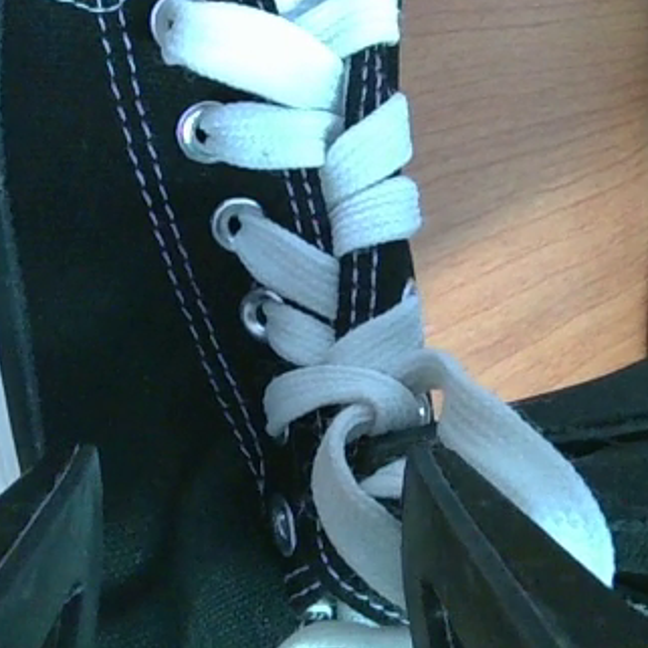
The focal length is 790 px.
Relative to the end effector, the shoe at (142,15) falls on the left.
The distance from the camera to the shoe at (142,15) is 12 centimeters.
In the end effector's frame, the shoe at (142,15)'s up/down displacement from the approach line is 5 centimeters up.
